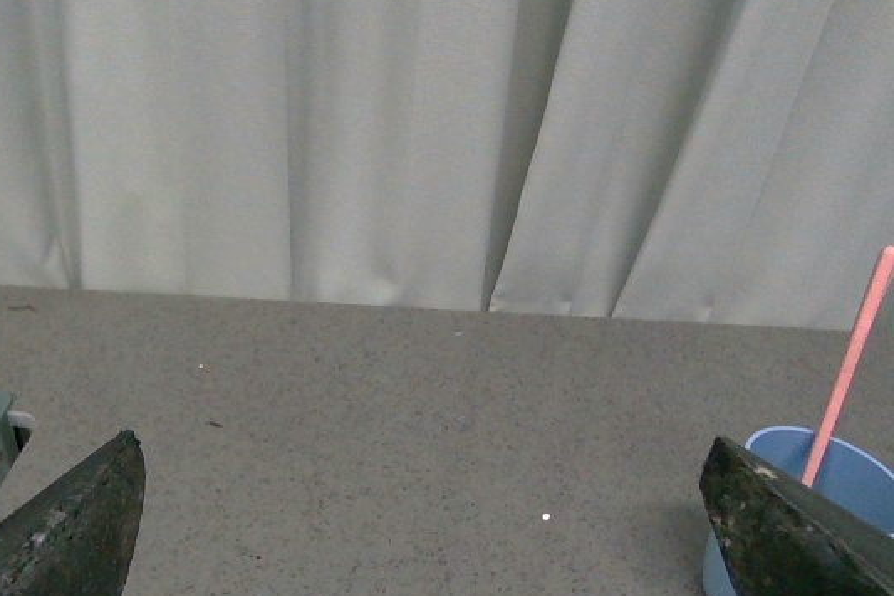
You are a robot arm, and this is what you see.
### How far forward is the blue cup, measured from the fingertips along where the gripper points in inches?
7.9 inches

### Report the horizontal and vertical correction that brings the gripper in line with the blue cup. I need it in inches.
Right by 10.5 inches, down by 7.4 inches

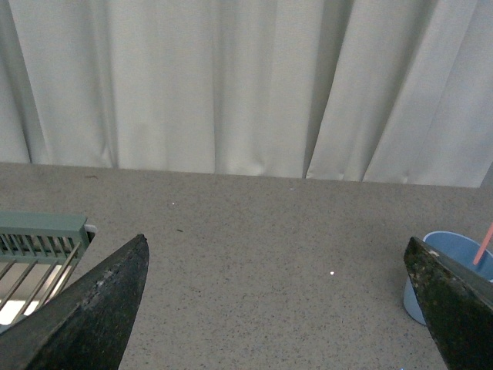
### How far forward is the blue cup, measured from the fingertips along where the gripper points in inches?
8.4 inches

### Report the horizontal and vertical correction that brings the gripper in line with the blue cup. I need it in inches.
Right by 10.2 inches, down by 7.3 inches

